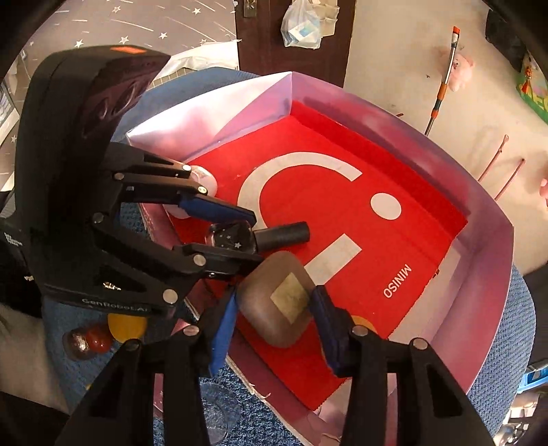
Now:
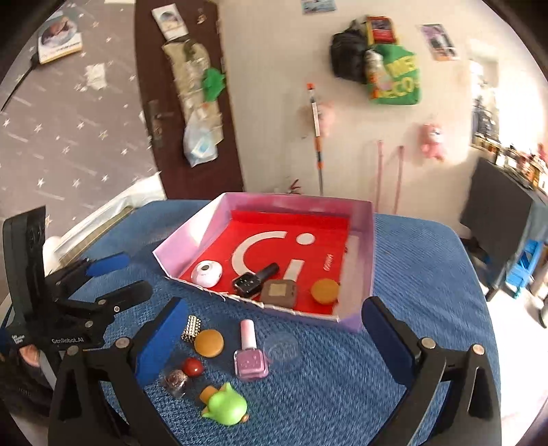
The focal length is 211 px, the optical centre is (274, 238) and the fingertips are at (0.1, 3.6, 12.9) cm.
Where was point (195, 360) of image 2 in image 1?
[100, 333]
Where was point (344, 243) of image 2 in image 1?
[440, 255]
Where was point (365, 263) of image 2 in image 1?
[456, 319]
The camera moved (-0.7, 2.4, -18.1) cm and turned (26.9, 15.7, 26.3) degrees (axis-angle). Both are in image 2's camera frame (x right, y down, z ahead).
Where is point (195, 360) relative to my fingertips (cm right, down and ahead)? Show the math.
In image 1: (100, 333)
Lens distortion: too large to triangulate
Depth by eye ≈ 20.1 cm
Right of the camera ≈ -9.2 cm
Down from the camera ≈ 14.1 cm
Offset = (right, down, depth) - fingertips = (-9.2, 14.1, 20.1) - (0.1, 3.6, 12.9) = (-9.3, 10.5, 7.2) cm
Would the fingertips close on that exact spot? no
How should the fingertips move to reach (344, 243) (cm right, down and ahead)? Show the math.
In image 1: (440, 255)
Lens distortion: too large to triangulate
Depth by eye ≈ 35.8 cm
Right of the camera ≈ 12.3 cm
Down from the camera ≈ 0.8 cm
Offset = (right, down, depth) - fingertips = (12.3, 0.8, 35.8) - (0.1, 3.6, 12.9) = (12.2, -2.8, 22.9) cm
Would the fingertips close on that exact spot? no
